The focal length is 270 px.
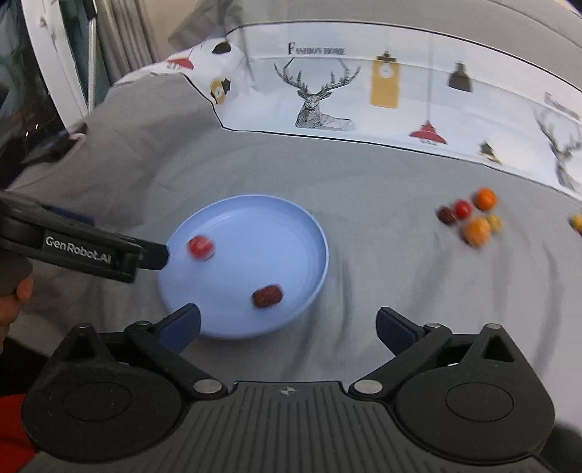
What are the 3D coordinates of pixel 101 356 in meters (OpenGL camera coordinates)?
(-0.056, -0.032, -0.060)

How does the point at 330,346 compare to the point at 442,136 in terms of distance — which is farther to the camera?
the point at 442,136

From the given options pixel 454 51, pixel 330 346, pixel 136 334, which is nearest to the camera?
pixel 136 334

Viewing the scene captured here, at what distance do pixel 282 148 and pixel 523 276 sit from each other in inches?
17.57

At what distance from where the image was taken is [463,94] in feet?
1.376

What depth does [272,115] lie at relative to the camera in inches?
21.30

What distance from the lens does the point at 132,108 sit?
34.3cm

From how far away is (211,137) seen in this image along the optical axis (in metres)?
0.486

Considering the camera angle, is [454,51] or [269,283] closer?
[269,283]

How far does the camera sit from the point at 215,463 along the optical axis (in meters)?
0.034

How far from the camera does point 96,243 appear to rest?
0.115m

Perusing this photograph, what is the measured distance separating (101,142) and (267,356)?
0.351 meters

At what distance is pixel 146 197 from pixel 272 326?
29.3 cm

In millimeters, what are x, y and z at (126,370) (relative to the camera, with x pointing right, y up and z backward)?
(-44, -33, -57)

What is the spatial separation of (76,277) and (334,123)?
525mm

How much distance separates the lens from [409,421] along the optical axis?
44 millimetres

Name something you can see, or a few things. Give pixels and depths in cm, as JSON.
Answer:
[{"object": "white patterned quilt", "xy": [364, 91], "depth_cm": 49.6}, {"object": "red tomato", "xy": [200, 246], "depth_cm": 31.2}, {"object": "dark red date", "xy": [267, 295], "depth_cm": 27.5}, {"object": "blue plate", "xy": [269, 229], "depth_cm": 34.2}]

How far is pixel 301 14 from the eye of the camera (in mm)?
433
